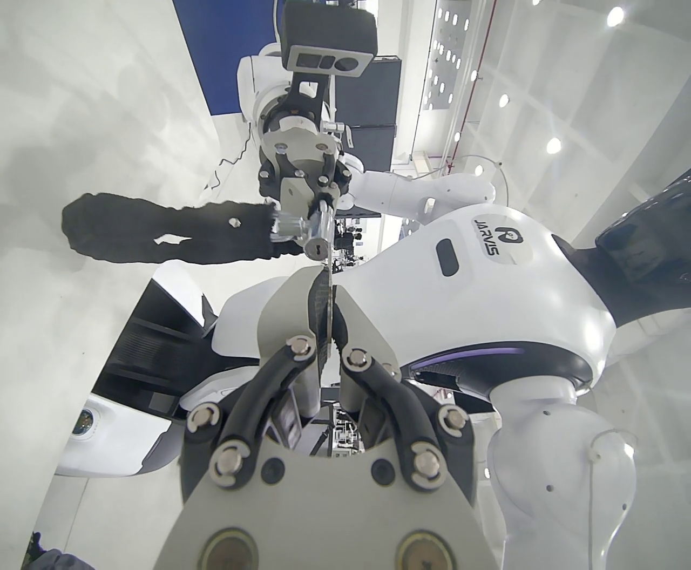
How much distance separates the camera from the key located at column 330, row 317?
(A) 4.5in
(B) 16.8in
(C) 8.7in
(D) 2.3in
(A)
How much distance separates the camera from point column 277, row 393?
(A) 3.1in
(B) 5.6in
(A)
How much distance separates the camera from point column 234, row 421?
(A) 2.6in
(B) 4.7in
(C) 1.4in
(A)
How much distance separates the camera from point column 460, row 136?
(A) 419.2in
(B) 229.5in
(B)
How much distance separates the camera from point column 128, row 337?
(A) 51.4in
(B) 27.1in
(B)
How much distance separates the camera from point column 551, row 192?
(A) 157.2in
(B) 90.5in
(A)
